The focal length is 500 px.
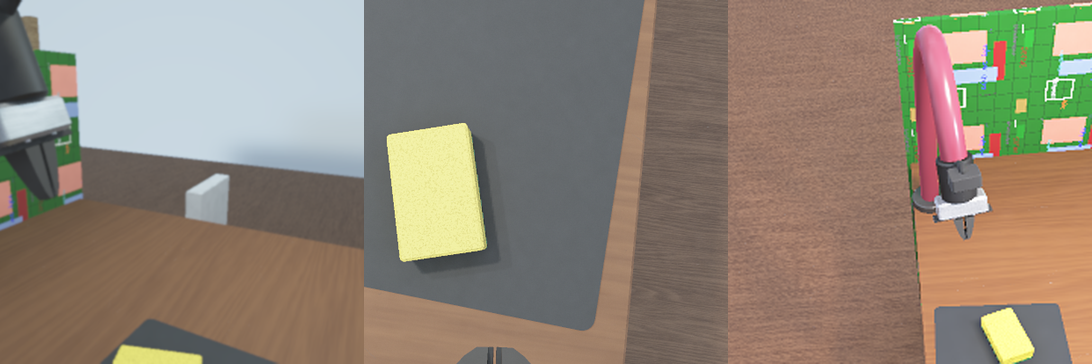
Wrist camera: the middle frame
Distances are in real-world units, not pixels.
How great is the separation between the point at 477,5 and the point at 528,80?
8.3cm

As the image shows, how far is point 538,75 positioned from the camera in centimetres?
42.6

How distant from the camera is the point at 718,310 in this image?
3.591 feet

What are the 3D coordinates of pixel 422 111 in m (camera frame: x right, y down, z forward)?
(-0.107, -0.061, 0.420)

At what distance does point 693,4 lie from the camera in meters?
1.172

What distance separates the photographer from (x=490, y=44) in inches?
16.86

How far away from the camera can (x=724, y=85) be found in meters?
1.152

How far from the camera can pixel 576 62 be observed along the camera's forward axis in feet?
1.406

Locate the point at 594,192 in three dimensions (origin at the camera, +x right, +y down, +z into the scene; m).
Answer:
(0.039, 0.008, 0.416)

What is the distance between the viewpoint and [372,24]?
42.7 cm

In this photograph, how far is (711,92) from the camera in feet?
3.769

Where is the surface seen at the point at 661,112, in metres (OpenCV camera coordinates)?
(0.259, -0.158, 1.140)

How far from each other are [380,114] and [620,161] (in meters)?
0.209

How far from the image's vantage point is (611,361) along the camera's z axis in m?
0.403
